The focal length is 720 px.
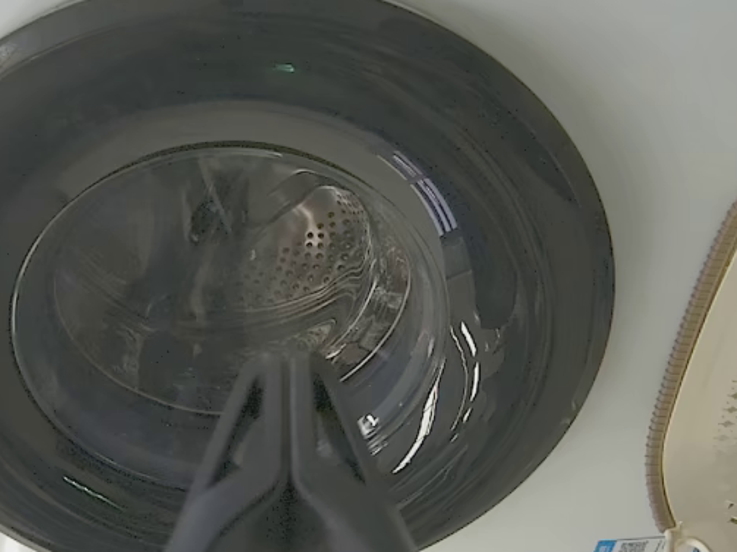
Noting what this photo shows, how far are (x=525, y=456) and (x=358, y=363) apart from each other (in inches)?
5.26

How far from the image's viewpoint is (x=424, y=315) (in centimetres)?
50.8

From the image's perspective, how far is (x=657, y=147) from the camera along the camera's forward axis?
0.462 meters

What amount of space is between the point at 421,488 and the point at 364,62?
0.330 m

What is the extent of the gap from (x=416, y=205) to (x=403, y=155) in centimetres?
4.1

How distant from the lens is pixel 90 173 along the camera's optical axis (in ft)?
1.301

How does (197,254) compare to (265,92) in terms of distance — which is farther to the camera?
(197,254)

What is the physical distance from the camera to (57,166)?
37.9 centimetres

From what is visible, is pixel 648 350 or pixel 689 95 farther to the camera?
pixel 648 350

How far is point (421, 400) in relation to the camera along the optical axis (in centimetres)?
53.5

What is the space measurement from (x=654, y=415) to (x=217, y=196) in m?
0.363

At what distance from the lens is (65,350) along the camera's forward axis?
0.489 metres

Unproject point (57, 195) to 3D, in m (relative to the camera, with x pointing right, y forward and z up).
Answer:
(-0.179, 0.399, 0.046)

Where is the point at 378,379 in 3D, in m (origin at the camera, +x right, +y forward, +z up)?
(0.007, 0.555, -0.079)

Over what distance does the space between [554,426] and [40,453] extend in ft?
1.186

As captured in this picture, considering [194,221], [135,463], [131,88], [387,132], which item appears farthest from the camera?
[135,463]

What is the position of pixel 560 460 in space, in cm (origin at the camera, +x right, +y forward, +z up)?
(14.7, 59.5, -14.4)

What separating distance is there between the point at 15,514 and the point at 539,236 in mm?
408

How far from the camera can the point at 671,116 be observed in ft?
1.487

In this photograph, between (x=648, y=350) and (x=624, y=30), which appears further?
(x=648, y=350)

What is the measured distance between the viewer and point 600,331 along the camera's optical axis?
18.99 inches

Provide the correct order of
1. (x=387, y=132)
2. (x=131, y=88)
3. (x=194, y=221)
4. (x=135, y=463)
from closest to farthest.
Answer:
(x=131, y=88), (x=387, y=132), (x=194, y=221), (x=135, y=463)

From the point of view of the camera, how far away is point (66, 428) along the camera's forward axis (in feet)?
1.665
